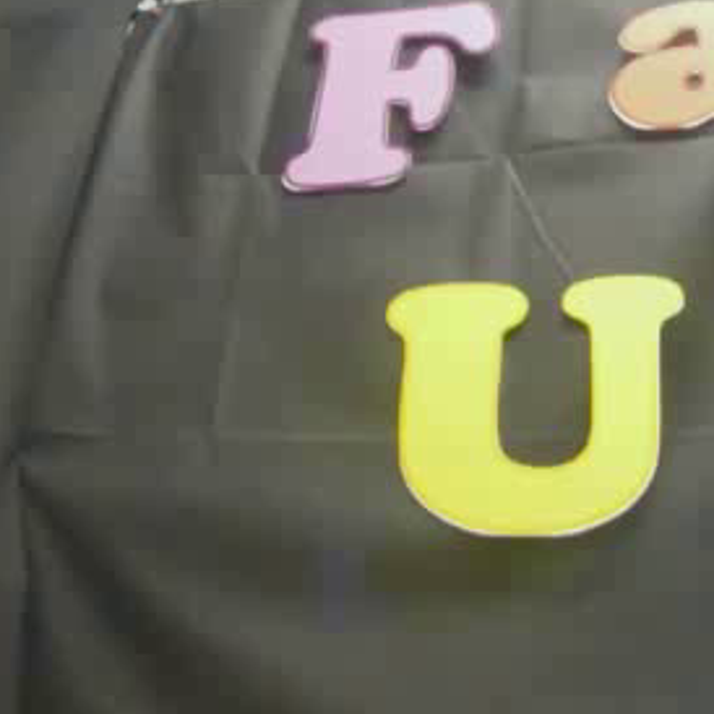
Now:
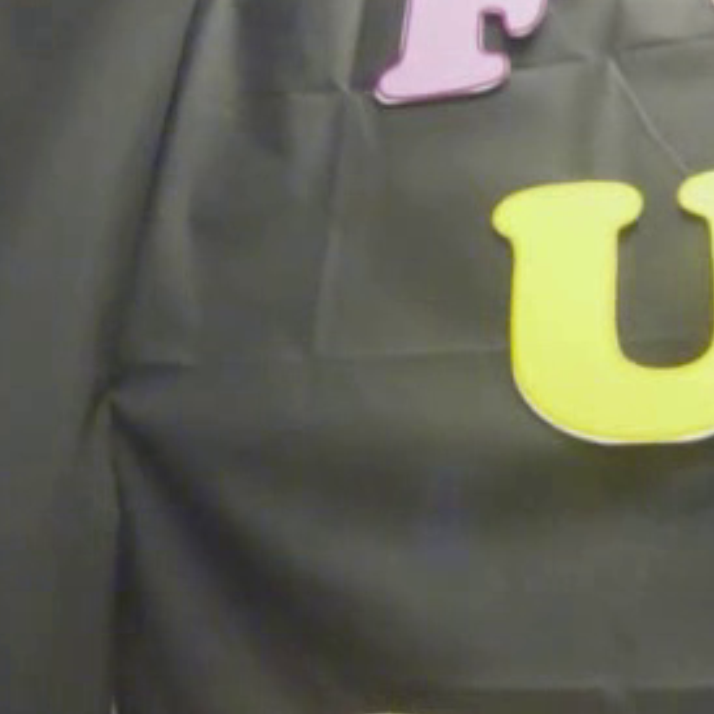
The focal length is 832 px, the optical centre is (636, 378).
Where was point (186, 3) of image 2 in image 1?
[108, 70]
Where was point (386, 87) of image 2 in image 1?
[292, 174]
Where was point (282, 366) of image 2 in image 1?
[184, 443]
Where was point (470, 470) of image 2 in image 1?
[359, 551]
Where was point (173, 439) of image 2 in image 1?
[80, 507]
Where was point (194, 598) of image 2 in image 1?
[98, 660]
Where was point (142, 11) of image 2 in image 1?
[66, 76]
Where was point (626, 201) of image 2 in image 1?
[513, 305]
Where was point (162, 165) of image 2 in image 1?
[78, 236]
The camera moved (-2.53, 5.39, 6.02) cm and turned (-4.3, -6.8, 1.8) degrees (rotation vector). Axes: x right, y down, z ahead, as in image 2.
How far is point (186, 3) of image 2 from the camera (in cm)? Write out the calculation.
In image 1: (108, 70)
Lens distortion: too large to triangulate
Estimated depth ≈ 109.8 cm
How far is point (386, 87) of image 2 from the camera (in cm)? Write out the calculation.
In image 1: (292, 174)
Lens distortion: too large to triangulate
Estimated depth ≈ 106.1 cm
